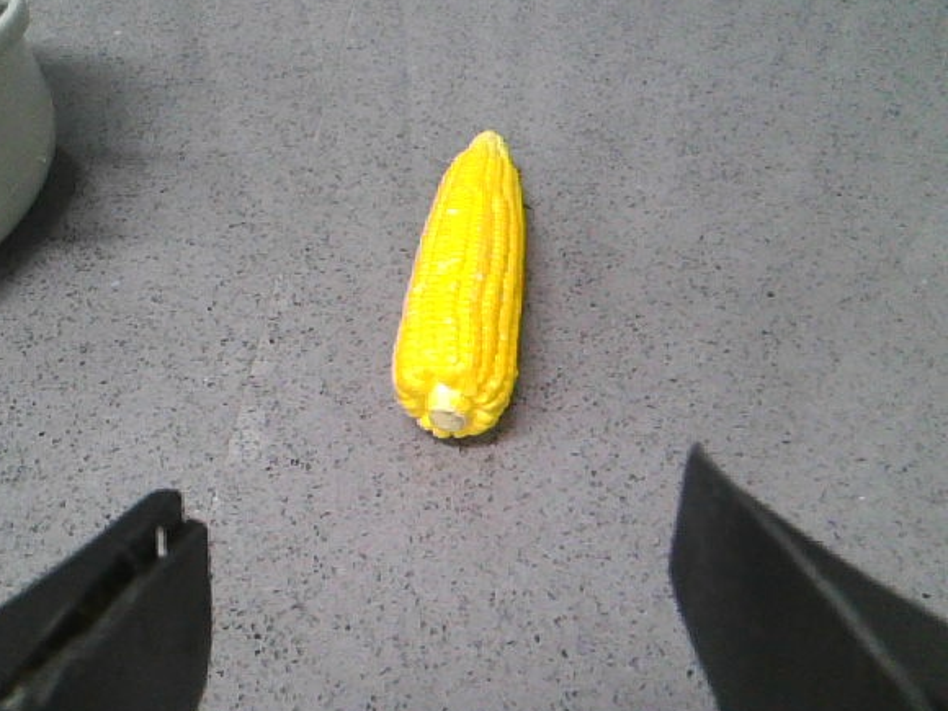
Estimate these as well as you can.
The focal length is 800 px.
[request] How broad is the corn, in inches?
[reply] It measures about 1.9 inches.
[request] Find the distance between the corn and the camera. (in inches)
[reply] That's 12.4 inches.
